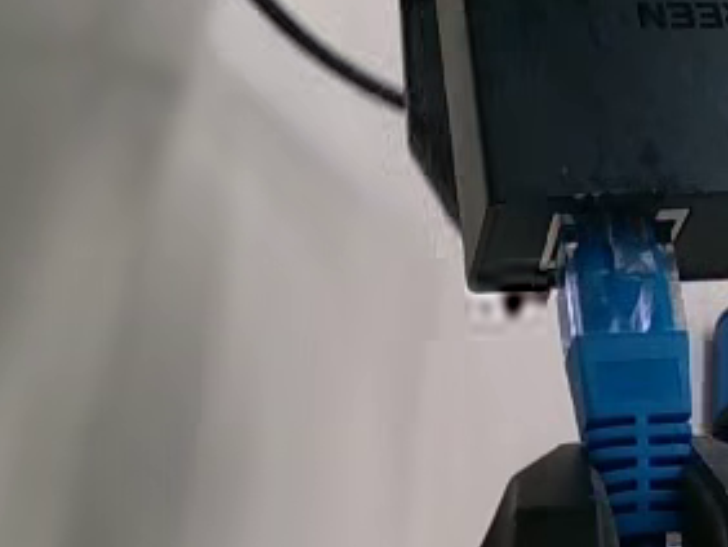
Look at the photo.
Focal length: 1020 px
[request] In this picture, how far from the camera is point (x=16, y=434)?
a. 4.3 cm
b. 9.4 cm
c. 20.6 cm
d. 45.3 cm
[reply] c
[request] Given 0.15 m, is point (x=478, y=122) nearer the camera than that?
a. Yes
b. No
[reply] a
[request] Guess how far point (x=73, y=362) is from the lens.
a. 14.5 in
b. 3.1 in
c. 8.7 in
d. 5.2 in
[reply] c
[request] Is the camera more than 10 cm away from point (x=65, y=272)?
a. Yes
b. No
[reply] a
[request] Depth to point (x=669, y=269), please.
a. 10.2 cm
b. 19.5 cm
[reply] a
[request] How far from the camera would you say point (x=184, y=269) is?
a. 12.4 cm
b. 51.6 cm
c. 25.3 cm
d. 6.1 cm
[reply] c
